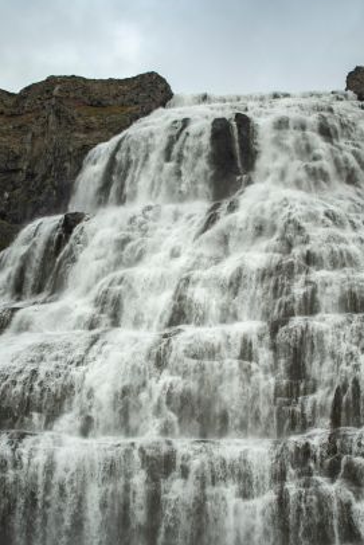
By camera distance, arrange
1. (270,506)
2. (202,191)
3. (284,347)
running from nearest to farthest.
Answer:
(270,506) → (284,347) → (202,191)

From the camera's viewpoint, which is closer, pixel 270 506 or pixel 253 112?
pixel 270 506

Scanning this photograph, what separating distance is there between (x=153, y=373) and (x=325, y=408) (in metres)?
8.07

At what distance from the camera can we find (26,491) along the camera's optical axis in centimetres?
3033

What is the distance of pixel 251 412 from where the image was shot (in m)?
33.2

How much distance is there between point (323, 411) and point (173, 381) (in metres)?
6.82

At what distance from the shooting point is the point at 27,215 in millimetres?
68788

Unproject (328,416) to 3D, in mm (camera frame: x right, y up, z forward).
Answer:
(6098, -6010, 31807)

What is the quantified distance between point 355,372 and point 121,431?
34.6 ft

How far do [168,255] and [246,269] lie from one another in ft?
24.2

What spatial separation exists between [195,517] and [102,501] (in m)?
3.72

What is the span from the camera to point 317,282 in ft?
125

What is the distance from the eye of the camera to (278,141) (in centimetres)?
5829

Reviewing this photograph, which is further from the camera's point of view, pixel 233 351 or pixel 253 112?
pixel 253 112

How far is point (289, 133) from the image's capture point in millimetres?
58624

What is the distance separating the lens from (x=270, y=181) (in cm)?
5507

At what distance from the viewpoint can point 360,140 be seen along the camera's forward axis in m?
58.5

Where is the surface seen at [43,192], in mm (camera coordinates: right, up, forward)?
(-12214, 7038, 68683)

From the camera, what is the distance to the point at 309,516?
2815 centimetres

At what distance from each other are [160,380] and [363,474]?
10.4 meters

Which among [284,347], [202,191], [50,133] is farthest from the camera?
[50,133]

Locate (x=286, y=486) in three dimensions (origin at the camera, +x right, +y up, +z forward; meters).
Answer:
(3.99, -8.15, 28.97)

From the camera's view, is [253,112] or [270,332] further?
[253,112]
